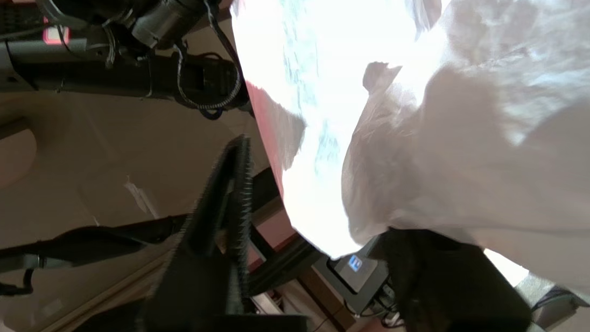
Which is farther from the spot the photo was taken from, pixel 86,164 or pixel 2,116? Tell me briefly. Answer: The more distant is pixel 86,164.
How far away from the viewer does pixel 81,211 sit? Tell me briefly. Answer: It's roughly 78.5 centimeters from the lens.
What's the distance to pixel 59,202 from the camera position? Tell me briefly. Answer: 75.3 centimeters.
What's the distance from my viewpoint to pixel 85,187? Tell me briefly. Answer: 77.5 centimeters or so.
